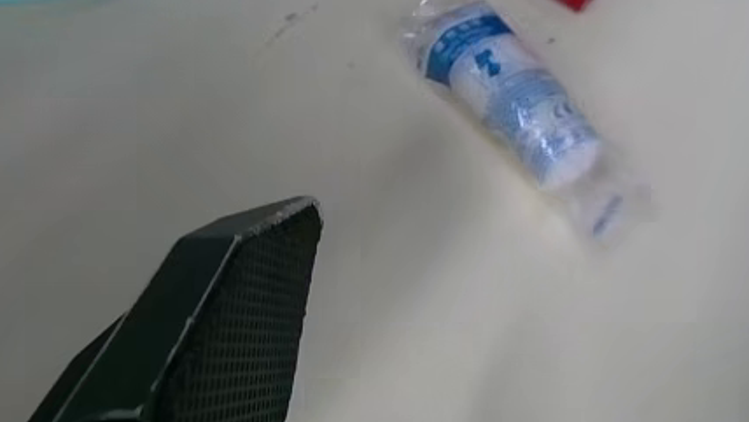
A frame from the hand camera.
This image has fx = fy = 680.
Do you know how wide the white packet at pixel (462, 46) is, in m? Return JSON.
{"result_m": 0.028}
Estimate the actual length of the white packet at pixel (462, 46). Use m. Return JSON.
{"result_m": 0.114}
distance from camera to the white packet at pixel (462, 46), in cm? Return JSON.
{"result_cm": 23.4}
